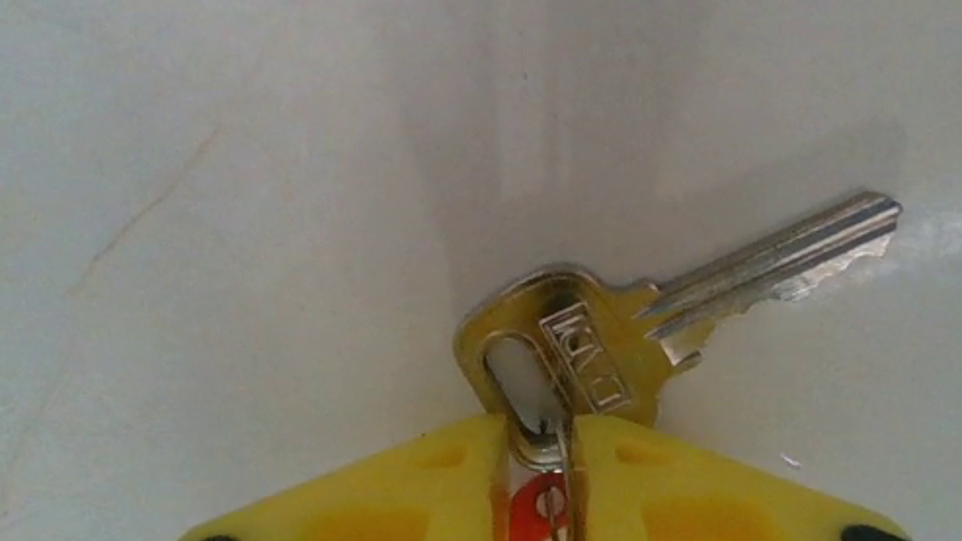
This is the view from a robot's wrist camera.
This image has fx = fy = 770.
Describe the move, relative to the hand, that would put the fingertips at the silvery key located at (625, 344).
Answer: 1.0 cm to the right, 1.4 cm up, 0.3 cm forward
